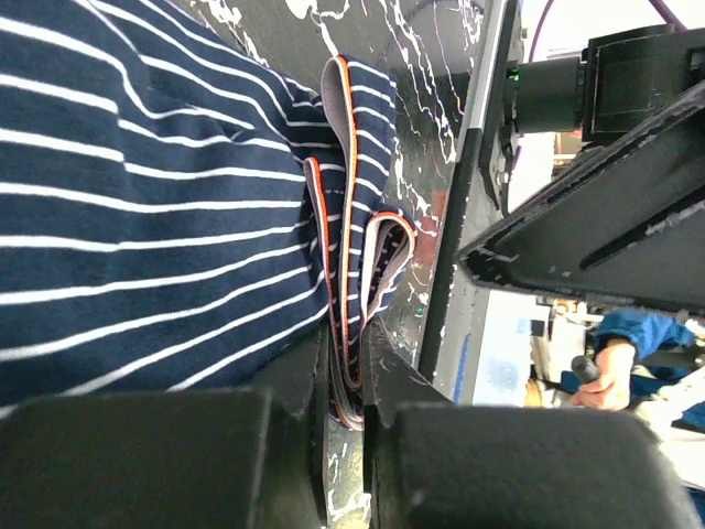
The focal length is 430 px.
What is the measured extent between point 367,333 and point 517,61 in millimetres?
375

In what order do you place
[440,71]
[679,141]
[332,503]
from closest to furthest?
[679,141] < [332,503] < [440,71]

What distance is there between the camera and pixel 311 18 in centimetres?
14.4

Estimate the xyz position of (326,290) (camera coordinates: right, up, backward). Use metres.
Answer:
(-0.008, -0.006, -0.120)

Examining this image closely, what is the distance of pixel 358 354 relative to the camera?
12.8cm

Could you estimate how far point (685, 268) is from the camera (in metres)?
0.114

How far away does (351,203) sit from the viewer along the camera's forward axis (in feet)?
0.395

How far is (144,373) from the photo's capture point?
0.071 m

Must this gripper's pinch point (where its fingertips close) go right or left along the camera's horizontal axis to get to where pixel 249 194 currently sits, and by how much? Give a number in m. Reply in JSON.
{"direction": "left", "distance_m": 0.021}

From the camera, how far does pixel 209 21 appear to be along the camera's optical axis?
0.352ft

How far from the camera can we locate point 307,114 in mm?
133

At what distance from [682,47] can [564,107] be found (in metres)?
0.083

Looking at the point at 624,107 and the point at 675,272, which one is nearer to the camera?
the point at 675,272

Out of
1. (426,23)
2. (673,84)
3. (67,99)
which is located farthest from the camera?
(673,84)

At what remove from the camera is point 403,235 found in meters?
0.138

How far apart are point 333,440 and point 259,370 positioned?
0.092m

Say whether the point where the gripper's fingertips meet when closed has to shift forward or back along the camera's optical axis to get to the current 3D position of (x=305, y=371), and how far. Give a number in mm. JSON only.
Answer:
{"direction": "back", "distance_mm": 57}

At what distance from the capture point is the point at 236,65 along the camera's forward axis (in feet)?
0.363

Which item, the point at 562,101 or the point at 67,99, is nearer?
the point at 67,99

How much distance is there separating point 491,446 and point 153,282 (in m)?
0.063

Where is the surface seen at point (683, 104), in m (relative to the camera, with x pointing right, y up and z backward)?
(0.081, 0.040, -0.104)

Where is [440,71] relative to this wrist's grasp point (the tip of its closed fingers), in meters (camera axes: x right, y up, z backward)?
(0.054, 0.140, -0.111)

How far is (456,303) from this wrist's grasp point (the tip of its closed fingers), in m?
0.193

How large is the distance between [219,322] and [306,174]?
1.75 inches

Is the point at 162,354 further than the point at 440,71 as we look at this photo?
No

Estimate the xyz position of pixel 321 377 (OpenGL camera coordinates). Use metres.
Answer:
(-0.008, -0.026, -0.104)

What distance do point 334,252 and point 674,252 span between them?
3.62 inches
